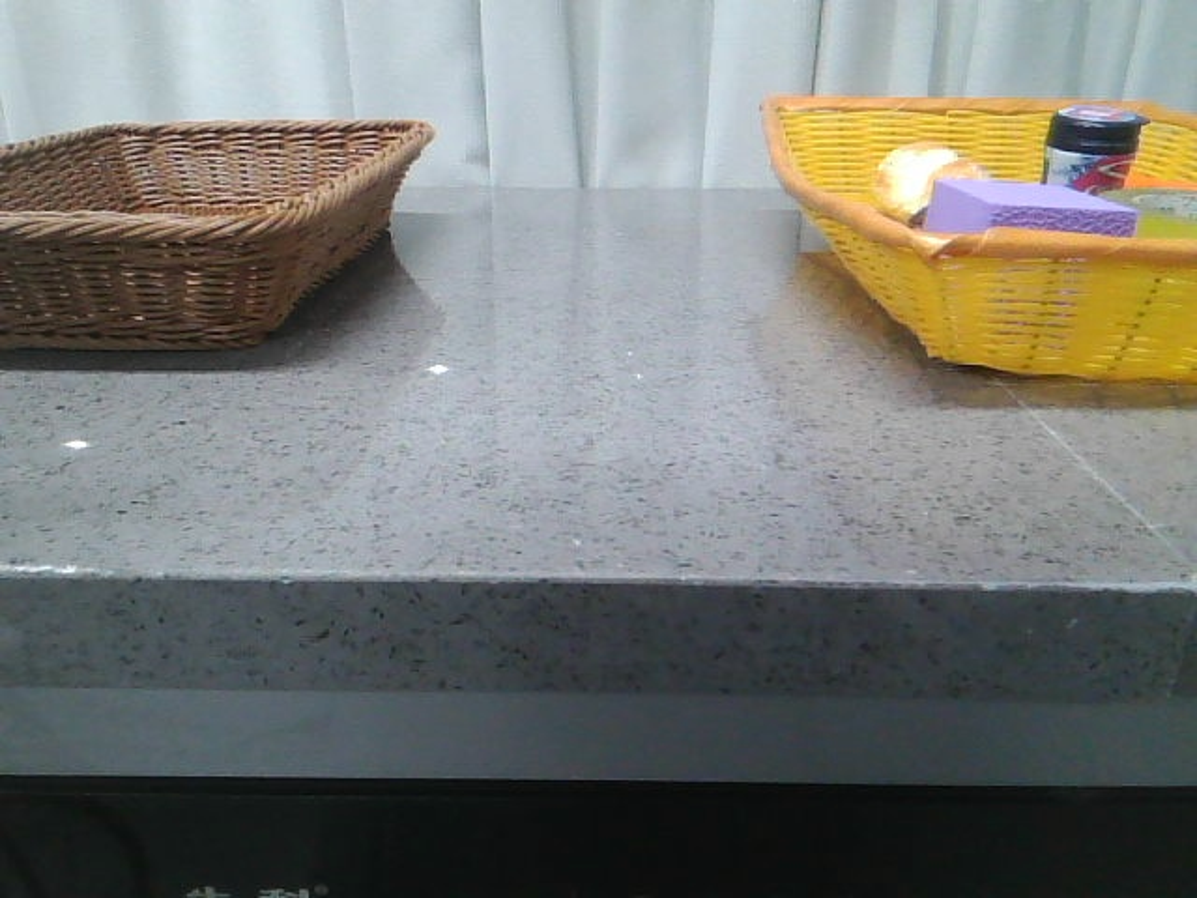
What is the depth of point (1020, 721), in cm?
29.2
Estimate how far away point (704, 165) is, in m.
0.833
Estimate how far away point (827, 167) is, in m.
0.664
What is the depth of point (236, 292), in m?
0.389
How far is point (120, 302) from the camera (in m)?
0.390
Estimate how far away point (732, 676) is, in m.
0.261
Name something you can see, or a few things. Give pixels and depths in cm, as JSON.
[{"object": "yellow woven plastic basket", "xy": [1091, 305], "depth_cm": 34.0}, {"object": "brown wicker basket", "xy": [167, 236], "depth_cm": 35.9}, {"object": "white curtain", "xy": [509, 94], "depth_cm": 79.8}]
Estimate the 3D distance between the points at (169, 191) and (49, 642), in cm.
49.8
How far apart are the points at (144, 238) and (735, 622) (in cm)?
27.1
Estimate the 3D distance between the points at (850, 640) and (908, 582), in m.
0.023
